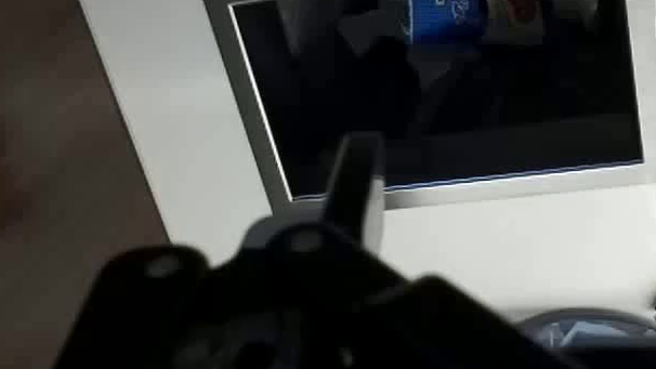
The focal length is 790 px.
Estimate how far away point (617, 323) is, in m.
0.587
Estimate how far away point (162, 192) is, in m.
0.607
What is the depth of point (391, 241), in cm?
59.7
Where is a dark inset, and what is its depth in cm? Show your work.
Location: (469, 58)
Opposite edges: (262, 102), (629, 53)
Size in pixels = sqrt((629 - 262)^2 + (102 - 53)^2) = 370 px
Real size ≈ 25.4 cm
Depth = focal length * real size / size in pixels = 790 * 25.4 / 370 = 54.2 cm
